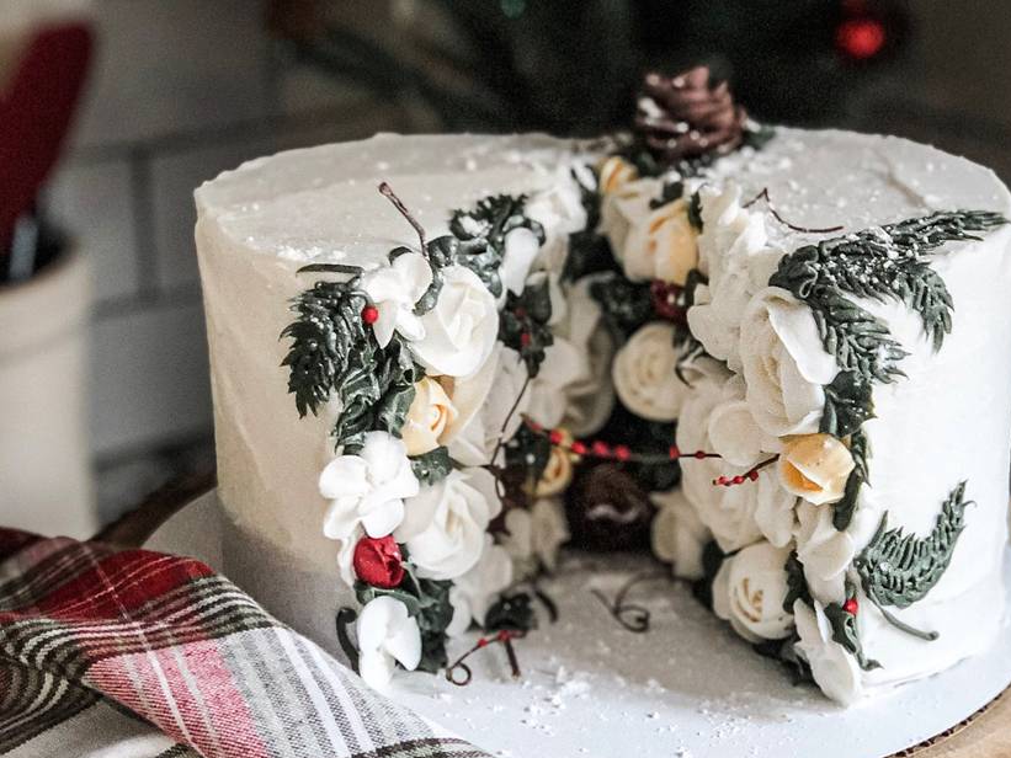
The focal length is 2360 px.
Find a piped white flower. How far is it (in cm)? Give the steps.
Position in the image: (783, 363)
Endpoints: (771, 287), (794, 433)
Span in pixels = √((794 − 771)² + (433 − 287)²) = 148 px
Actual span ≈ 3.5 cm
Depth = focal length × actual span / span in pixels = 2360 × 3.5 / 148 = 55.8 cm
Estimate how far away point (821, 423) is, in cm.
55.6
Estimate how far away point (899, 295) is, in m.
0.554
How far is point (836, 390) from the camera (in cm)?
55.4
